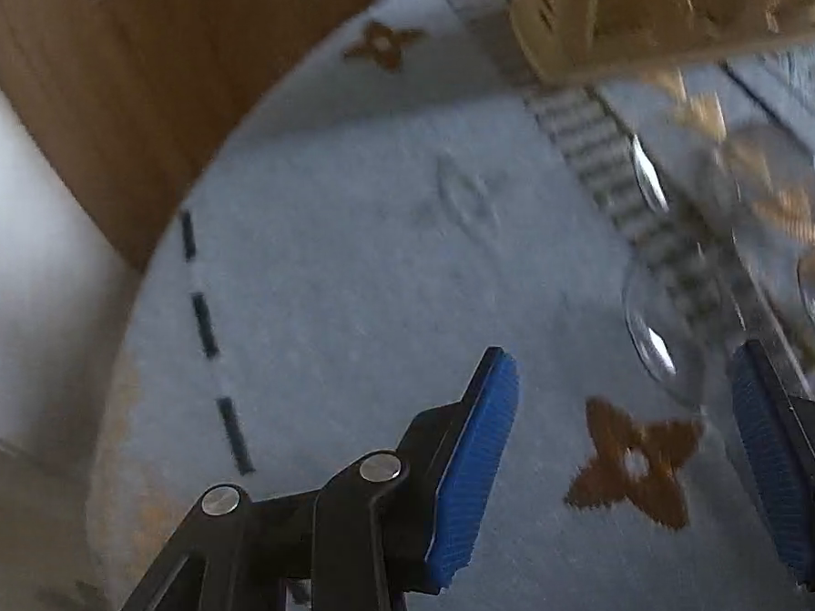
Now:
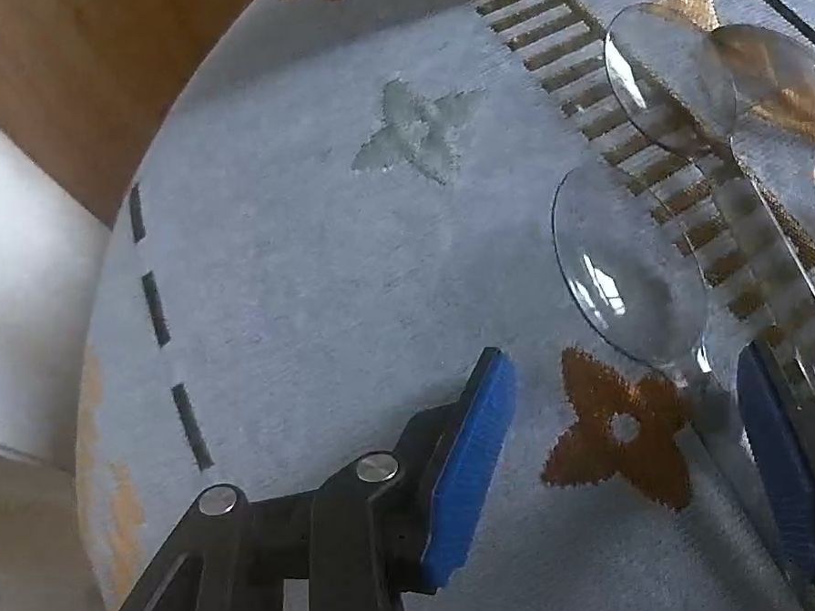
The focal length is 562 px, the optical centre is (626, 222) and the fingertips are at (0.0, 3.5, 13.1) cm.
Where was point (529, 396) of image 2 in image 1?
[555, 433]
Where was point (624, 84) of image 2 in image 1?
[647, 179]
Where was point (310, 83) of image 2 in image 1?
[369, 145]
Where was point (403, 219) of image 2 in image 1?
[453, 278]
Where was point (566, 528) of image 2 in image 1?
[580, 547]
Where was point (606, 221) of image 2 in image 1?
[628, 295]
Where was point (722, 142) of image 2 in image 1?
[724, 234]
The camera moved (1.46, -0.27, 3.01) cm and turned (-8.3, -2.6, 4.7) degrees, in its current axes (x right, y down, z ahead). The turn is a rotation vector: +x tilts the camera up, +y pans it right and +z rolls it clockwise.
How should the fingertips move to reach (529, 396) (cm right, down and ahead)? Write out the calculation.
In image 1: (555, 433)
Lens distortion: small
Corrected for the turn = (555, 433) rotated by (8.3, 2.6, -4.7) degrees = (597, 348)
Shift in x = 597 − 529 = 68 px
Pixels from centre = 597 − 626 = -29 px
Depth = (focal length × move right − pixels from centre × move ahead) / shift = (562 × 1.46 − (-29) × 3.01) / 68 = (820.52 − (-87.29)) / 68 = 907.81 / 68 = 13.4 cm
Right of the camera ≈ -2.4 cm
Down from the camera ≈ 4.3 cm
From the fingertips = (right, down, depth) − fingertips = (-2.4, 4.3, 13.4) − (0.0, 3.5, 13.1) = (-2.4, 0.8, 0.3) cm
Between the fingers? maybe
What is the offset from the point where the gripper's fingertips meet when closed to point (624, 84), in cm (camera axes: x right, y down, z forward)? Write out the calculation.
In image 1: (647, 179)
Lens distortion: small
Corrected for the turn = (647, 179) rotated by (8.3, 2.6, -4.7) degrees = (666, 93)
Shift in x = 666 − 624 = 42 px
Pixels from centre = 666 − 626 = 40 px
Depth = (focal length × move right − pixels from centre × move ahead) / shift = (562 × 1.46 − 40 × 3.01) / 42 = (820.52 − 120.4) / 42 = 700.12 / 42 = 16.7 cm
Right of the camera = (x − centre x) × depth / focal length = (624 − 626) × 16.7 / 562 = -0.1 cm
Down from the camera = (y − centre y) × depth / focal length = (84 − 222) × 16.7 / 562 = -4.1 cm
From the fingertips = (right, down, depth) − fingertips = (-0.1, -4.1, 16.7) − (0.0, 3.5, 13.1) = (-0.1, -7.6, 3.6) cm
Between the fingers? no
